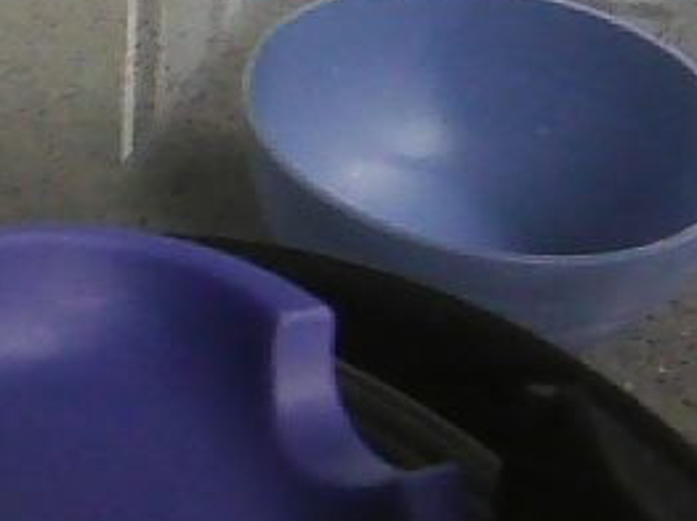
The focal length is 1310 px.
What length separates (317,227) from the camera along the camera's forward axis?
1.246 feet

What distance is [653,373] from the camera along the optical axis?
0.417 metres

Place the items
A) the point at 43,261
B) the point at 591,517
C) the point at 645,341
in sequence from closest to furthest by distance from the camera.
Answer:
1. the point at 591,517
2. the point at 43,261
3. the point at 645,341

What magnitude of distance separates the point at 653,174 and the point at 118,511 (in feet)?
1.163

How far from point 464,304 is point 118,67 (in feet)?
0.988

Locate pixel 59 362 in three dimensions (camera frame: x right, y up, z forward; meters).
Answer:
(-0.027, -0.010, 0.125)

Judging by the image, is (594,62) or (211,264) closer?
(211,264)

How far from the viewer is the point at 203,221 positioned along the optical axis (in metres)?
0.438

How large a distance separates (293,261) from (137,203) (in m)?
0.208

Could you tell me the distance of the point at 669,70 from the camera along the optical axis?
43.4 cm

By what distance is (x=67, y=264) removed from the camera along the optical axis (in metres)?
0.129

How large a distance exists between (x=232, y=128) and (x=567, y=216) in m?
0.122

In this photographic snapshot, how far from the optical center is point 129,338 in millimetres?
127

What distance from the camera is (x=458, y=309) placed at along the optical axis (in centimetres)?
23.7

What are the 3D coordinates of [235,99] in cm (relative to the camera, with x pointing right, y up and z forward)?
(-4.2, 6.1, 49.8)

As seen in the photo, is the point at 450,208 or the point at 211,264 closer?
the point at 211,264

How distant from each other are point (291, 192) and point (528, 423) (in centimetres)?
26.5

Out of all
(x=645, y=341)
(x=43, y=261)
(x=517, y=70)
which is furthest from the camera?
(x=517, y=70)

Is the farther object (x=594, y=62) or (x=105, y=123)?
(x=105, y=123)

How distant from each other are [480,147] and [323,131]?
6.1cm

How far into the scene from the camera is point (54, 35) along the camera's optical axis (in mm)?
517

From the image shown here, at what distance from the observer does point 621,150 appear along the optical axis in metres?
0.455

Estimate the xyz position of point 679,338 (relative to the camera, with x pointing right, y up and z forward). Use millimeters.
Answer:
(99, -22, 429)
